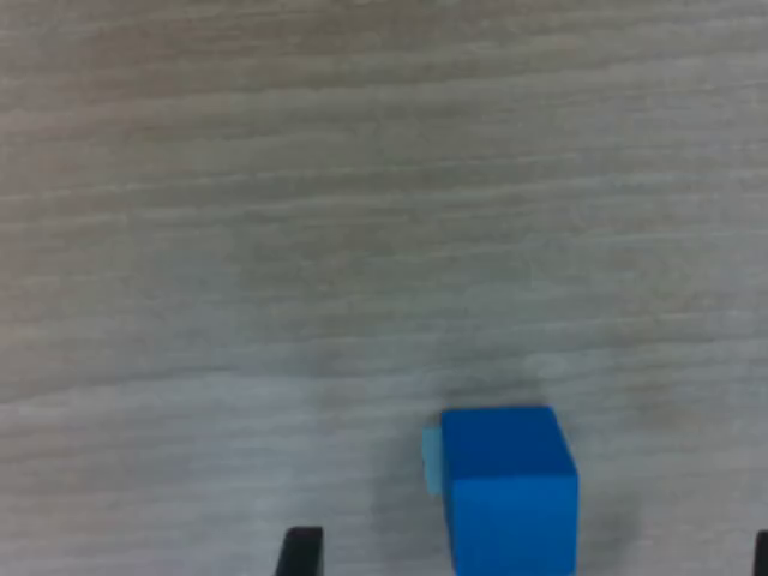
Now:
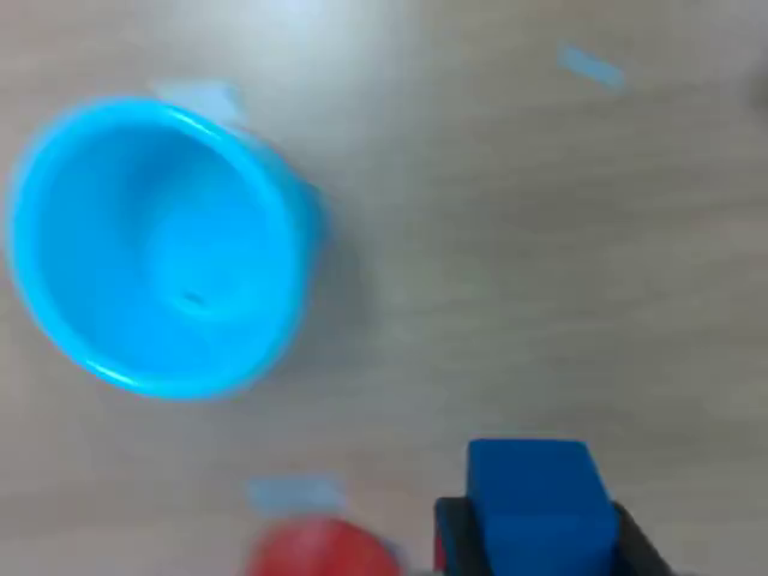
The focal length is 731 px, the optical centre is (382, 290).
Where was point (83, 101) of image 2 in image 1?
out of view
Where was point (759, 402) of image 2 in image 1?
out of view
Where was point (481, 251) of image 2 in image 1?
out of view
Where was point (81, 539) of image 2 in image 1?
out of view
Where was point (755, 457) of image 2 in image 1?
[519, 33]
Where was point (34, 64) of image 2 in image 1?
out of view
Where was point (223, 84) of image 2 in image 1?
out of view
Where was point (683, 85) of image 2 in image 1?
out of view
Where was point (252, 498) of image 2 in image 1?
out of view
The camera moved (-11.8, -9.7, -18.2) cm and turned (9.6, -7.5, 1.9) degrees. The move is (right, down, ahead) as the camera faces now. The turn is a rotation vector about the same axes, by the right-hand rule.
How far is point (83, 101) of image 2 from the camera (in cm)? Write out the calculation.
Match in image 1: out of view, so can't triangulate
Depth ≈ 31.6 cm
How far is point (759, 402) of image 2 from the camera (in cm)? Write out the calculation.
Match in image 1: out of view, so can't triangulate
Depth ≈ 31.3 cm
